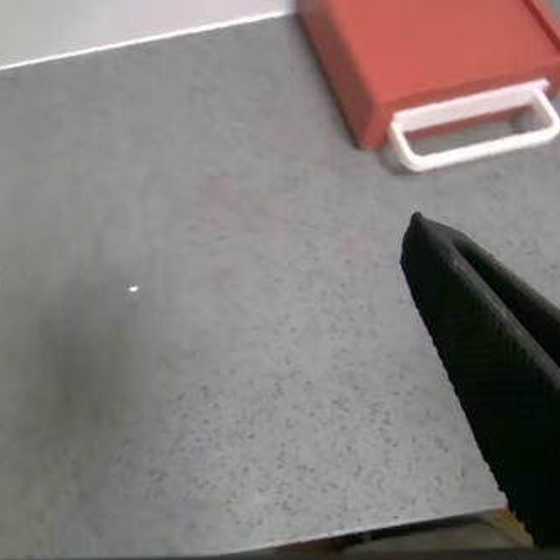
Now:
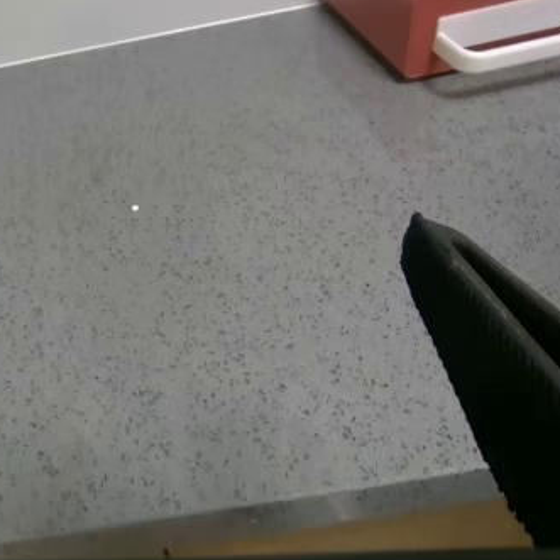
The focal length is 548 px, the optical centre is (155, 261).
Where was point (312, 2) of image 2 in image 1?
[287, 10]
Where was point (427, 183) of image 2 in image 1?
[362, 280]
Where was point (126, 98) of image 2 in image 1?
[113, 141]
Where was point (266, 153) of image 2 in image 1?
[240, 231]
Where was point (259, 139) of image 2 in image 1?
[234, 213]
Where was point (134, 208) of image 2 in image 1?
[133, 291]
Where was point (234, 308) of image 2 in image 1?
[214, 400]
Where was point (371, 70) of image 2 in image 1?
[334, 126]
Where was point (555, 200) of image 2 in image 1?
hidden
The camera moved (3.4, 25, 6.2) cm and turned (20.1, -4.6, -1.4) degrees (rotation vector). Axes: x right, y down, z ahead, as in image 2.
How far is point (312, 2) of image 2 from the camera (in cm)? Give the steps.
Match in image 1: (287, 10)
Lens distortion: small
Without the rotation = (287, 10) rotated by (-20.1, 4.6, 1.4) degrees = (324, 218)
Disparity in y = 218 - 2 = 216 px
Pixels from centre = 218 - 261 = -43 px
Depth = (focal length · move down - pixels from centre · move ahead) / disparity = (548 · 25 - (-43) · 6.2) / 216 = (13700 - (-266.6)) / 216 = 13966.6 / 216 = 64.7 cm
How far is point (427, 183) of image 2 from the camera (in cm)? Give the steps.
Match in image 1: (362, 280)
Lens distortion: small
Without the rotation = (362, 280) rotated by (-20.1, 4.6, 1.4) degrees = (431, 495)
Disparity in y = 495 - 183 = 312 px
Pixels from centre = 495 - 261 = 234 px
Depth = (focal length · move down - pixels from centre · move ahead) / disparity = (548 · 25 - 234 · 6.2) / 312 = (13700 - 1450.8) / 312 = 12249.2 / 312 = 39.3 cm
